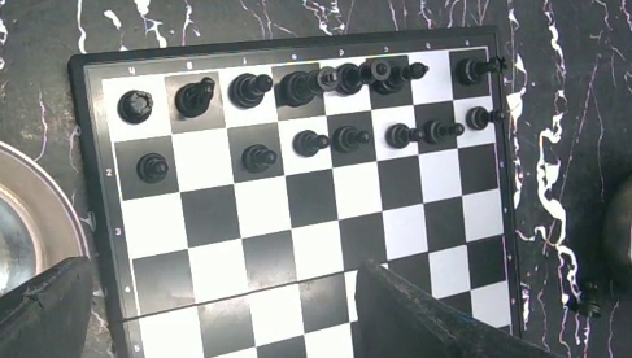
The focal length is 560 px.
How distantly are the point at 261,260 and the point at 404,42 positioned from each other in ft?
0.537

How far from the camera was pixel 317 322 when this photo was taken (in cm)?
34.2

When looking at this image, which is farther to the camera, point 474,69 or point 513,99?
point 513,99

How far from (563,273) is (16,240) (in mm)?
394

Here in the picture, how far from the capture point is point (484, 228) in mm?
402

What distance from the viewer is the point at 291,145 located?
13.09 inches

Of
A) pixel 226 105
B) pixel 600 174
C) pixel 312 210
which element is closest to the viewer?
pixel 226 105

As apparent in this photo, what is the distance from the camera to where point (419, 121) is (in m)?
0.375

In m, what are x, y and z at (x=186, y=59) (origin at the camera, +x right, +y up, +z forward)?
(-0.071, 0.065, 0.303)

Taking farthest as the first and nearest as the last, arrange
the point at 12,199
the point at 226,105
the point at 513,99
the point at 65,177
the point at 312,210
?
1. the point at 513,99
2. the point at 312,210
3. the point at 226,105
4. the point at 65,177
5. the point at 12,199

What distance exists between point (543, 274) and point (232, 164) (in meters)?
0.267

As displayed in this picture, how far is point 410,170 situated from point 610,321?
0.242 m

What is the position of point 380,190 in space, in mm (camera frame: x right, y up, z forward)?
(39, -7, 362)

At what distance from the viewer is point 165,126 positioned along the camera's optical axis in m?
0.298

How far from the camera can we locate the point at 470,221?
15.58 inches

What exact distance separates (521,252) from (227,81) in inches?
10.22

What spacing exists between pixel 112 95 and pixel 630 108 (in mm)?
409

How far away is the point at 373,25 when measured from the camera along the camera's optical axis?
1.241 feet

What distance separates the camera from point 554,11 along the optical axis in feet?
1.481

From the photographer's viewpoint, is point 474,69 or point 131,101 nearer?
point 131,101

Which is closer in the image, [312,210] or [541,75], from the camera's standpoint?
[312,210]

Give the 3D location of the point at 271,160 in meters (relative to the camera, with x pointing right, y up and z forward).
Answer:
(-0.025, 0.010, 0.311)

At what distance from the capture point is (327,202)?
34.4 centimetres
